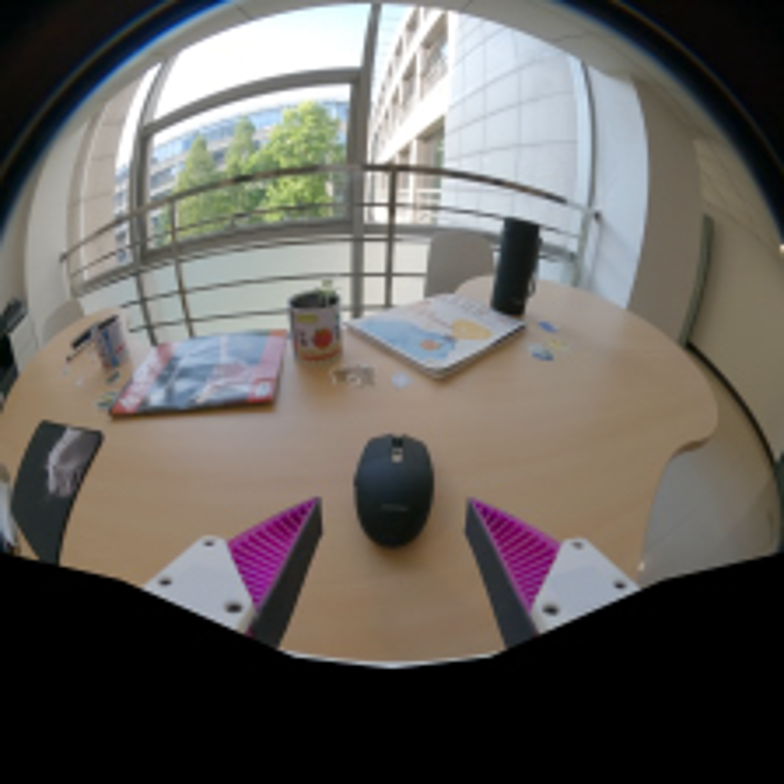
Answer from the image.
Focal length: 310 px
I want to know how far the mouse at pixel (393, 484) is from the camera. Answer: 220 mm
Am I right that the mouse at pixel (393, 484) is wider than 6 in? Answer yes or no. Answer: no
